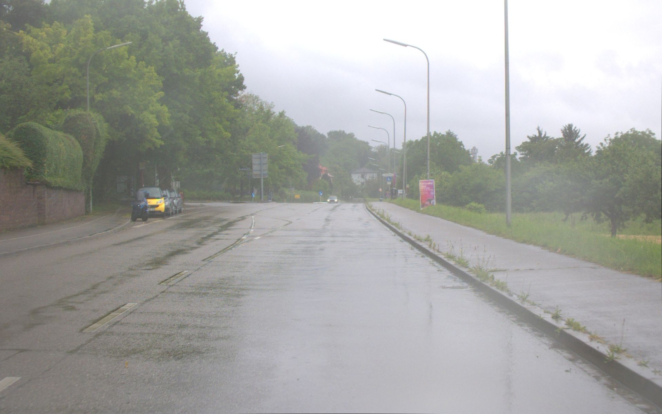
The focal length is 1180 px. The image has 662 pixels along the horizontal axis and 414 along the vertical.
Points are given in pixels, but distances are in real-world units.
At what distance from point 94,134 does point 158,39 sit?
15868 millimetres

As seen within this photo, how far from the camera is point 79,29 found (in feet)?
227

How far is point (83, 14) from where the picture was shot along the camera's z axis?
232 ft

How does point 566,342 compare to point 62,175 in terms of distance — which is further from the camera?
point 62,175

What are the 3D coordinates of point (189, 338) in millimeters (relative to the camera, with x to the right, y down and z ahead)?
(-1377, 1325, 11647)

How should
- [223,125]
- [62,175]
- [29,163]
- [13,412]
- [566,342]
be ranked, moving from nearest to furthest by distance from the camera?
[13,412] → [566,342] → [29,163] → [62,175] → [223,125]

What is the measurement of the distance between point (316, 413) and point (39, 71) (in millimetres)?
47667

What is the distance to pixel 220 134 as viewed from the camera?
3045 inches

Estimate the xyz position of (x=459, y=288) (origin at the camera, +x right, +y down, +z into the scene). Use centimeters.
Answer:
(199, 130, 1806)

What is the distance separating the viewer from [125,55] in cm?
6369

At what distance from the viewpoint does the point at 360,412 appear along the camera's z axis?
794 cm

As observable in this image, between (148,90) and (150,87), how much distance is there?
79.8 inches

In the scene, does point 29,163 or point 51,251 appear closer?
point 51,251

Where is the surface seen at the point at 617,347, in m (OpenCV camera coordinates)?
(2.52, 1.26, 10.34)

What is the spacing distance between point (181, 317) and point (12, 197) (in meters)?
23.8

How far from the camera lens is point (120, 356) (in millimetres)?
10379

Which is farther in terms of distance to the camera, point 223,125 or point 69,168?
point 223,125

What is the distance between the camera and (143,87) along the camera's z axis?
65638 mm

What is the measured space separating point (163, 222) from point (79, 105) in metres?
12.7

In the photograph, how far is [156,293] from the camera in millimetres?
16581

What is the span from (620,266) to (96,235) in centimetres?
1772

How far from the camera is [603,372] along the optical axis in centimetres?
1002

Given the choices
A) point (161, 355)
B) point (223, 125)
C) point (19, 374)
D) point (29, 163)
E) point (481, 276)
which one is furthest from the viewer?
point (223, 125)
